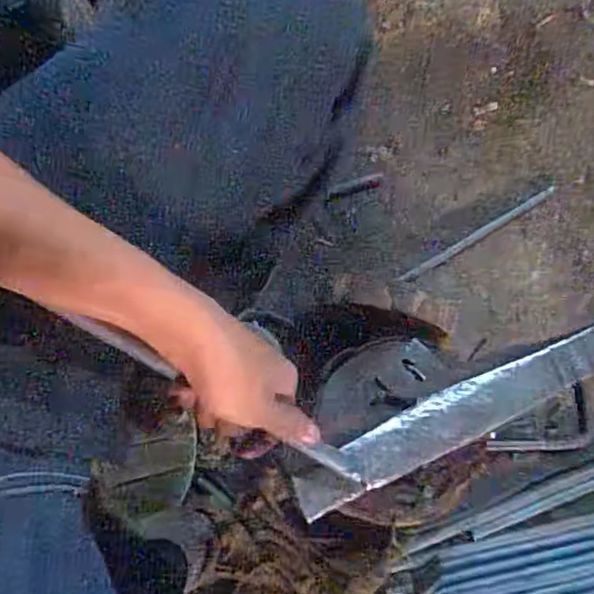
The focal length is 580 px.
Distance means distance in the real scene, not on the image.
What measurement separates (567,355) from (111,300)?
0.369m

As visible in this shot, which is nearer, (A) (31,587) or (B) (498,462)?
(A) (31,587)

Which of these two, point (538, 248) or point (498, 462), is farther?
point (538, 248)

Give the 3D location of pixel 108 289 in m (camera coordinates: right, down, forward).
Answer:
(-0.108, -0.004, 0.331)

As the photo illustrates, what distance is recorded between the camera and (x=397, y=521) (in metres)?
0.611

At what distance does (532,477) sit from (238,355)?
0.591 m

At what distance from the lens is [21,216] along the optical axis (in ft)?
0.980

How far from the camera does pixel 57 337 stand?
351 millimetres

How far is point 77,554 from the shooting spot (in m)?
0.329

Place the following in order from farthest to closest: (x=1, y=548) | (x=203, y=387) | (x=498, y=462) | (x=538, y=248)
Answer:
(x=538, y=248)
(x=498, y=462)
(x=203, y=387)
(x=1, y=548)

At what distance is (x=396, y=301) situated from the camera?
2.175 ft

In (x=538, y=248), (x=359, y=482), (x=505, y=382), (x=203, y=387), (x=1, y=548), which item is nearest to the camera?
(x=1, y=548)

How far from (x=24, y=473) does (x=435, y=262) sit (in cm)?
66.1

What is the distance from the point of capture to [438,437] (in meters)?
0.462

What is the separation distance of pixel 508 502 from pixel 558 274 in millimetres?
340

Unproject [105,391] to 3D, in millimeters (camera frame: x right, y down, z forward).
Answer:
(-124, 61, 373)

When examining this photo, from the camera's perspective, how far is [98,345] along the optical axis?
368 millimetres

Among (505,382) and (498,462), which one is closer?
(505,382)

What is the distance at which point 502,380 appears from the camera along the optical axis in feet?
1.570

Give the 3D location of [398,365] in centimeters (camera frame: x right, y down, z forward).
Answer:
(11.3, 7.6, 63.9)

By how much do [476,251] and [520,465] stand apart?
0.310 metres

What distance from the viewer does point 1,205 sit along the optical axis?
0.292 m

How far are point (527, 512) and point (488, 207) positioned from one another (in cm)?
43.9
